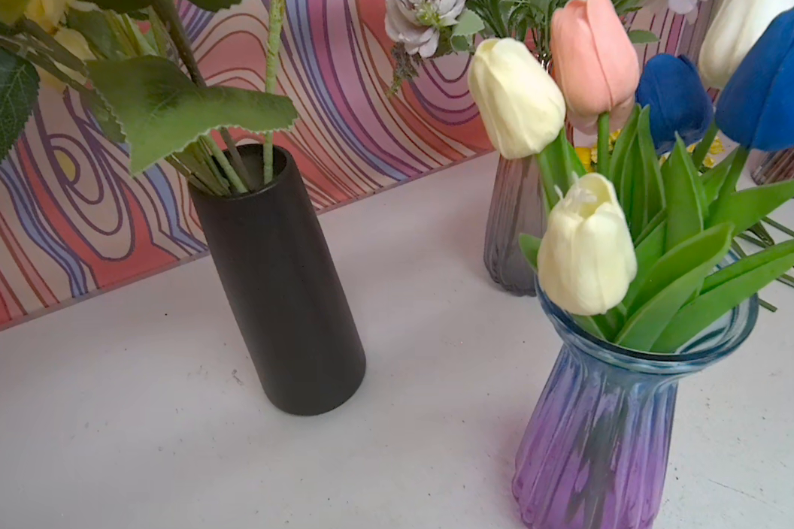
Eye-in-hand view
Q: To set a cup down as far from the black vase at pixel (261, 228) as possible, which side of the image should it go on, left or right?
(1) left
(2) right
A: (2) right
Q: If a card slides sideways across the lens and the black vase at pixel (261, 228) is still visible after the purple vase at pixel (592, 459) is hidden, which side did the card come from, right or left?
(1) left
(2) right
A: (2) right
